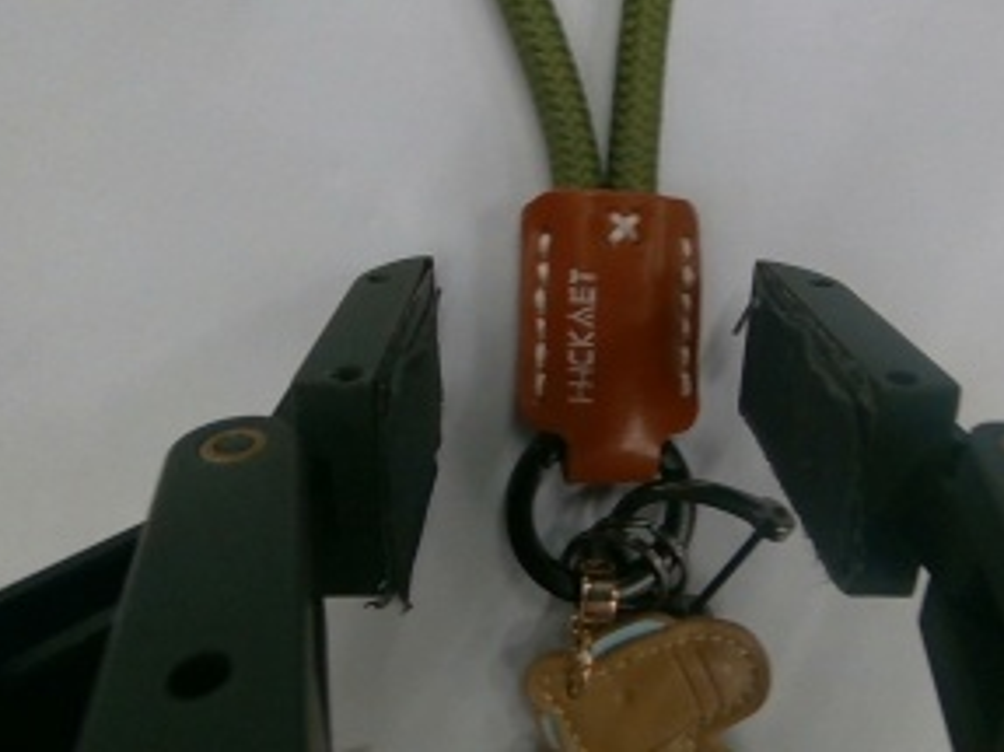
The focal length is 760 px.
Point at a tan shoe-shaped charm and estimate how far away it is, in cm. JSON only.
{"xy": [683, 676], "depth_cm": 11.2}
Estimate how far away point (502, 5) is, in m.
0.106
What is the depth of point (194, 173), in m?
0.104
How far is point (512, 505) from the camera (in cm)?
11.0
